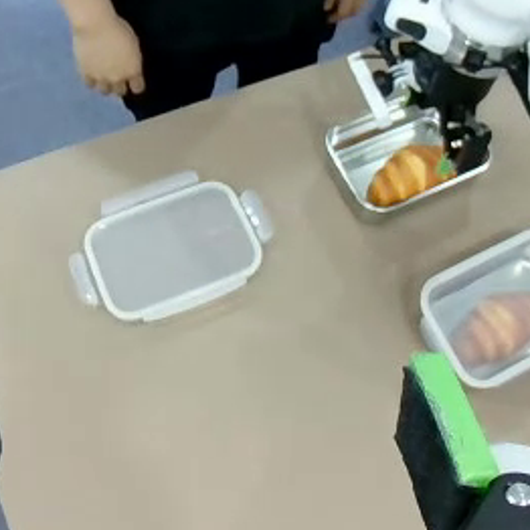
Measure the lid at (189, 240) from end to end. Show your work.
Actual size ≈ 19.5 cm
Endpoints: (93, 276), (253, 218)
Size in pixels = √((253 - 93)² + (276 - 218)²) = 170 px
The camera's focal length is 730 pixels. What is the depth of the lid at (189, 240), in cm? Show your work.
Distance from the camera = focal length × actual size / size in pixels = 730 × 19.5 / 170 = 83.7 cm
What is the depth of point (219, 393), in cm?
75.6
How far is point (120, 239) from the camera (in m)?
0.84
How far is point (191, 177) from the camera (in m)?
0.88
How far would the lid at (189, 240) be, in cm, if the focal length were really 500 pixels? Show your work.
Distance from the camera = focal length × actual size / size in pixels = 500 × 19.5 / 170 = 57.4 cm
